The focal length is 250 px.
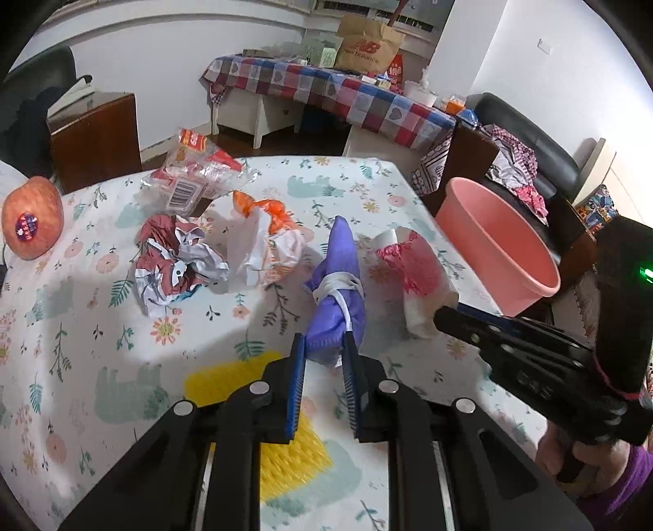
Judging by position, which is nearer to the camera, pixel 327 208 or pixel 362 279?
pixel 362 279

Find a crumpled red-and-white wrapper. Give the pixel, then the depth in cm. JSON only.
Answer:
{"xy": [175, 262], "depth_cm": 13.8}

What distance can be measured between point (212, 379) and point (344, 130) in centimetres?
185.3

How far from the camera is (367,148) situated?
1.045 meters

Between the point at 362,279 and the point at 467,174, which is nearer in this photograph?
the point at 362,279

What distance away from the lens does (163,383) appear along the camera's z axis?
0.386 feet

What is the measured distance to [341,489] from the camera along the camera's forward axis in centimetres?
10.5

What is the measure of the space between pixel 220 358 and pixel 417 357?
0.137 m

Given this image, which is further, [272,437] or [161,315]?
[161,315]

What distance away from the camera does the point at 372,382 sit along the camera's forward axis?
8.4cm

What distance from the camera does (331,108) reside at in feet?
3.059

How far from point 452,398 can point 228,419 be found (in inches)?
6.41

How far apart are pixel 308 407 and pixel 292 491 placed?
54 millimetres

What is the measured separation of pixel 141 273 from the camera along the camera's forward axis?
5.04 inches

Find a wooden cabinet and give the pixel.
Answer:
[93, 139]

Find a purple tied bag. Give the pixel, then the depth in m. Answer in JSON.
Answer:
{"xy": [337, 286], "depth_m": 0.139}

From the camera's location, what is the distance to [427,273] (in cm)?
17.2

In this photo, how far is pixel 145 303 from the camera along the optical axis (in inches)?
5.06

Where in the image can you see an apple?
(32, 223)

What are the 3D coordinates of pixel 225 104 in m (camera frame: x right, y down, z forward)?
(-0.583, -1.020, 1.144)

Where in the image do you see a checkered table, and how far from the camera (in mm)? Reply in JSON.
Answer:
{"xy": [334, 90], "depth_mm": 857}

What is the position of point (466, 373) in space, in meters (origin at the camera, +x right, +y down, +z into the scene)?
(0.115, 0.078, 0.170)

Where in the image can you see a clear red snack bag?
(196,179)
